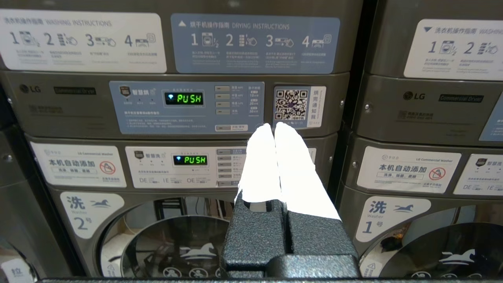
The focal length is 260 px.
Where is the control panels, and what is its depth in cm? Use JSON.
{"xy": [188, 104], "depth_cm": 47.9}
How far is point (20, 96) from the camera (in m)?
0.472
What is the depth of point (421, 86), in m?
0.467
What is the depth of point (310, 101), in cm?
49.8
